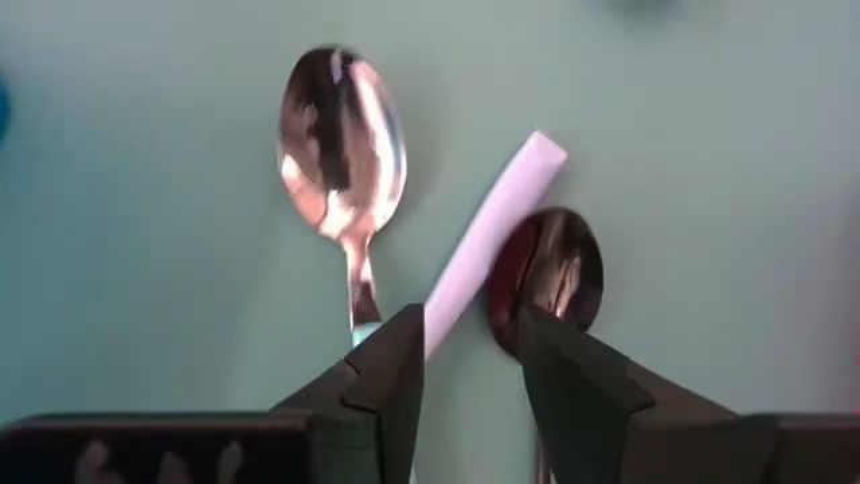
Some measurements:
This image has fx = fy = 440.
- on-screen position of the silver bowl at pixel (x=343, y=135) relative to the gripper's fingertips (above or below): above
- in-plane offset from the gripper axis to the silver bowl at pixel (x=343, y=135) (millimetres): 38 left, then 42 up
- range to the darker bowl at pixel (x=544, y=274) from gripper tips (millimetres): 37
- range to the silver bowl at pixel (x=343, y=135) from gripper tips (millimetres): 70
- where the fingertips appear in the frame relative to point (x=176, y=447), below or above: above
